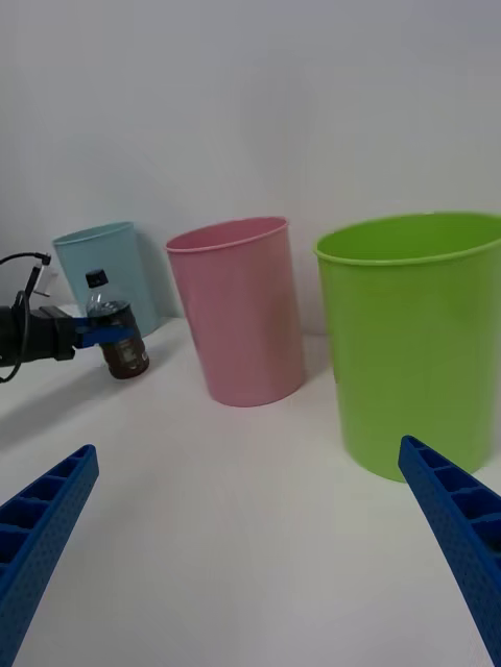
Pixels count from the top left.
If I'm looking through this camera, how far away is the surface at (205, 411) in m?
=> 0.533 m
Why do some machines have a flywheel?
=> A flywheel stores rotational energy and helps keep the machine's speed steady.
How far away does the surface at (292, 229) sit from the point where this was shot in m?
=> 0.594 m
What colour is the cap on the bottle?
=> Black
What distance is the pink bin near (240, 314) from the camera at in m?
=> 0.459 m
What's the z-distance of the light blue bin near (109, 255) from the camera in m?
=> 0.737 m
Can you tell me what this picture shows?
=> Three colourful bins stand on a white surface against a pale wall, with a bottle of dark liquid held by another gripper on the left and blue gripper fingers in the foreground.
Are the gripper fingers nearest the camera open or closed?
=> Open
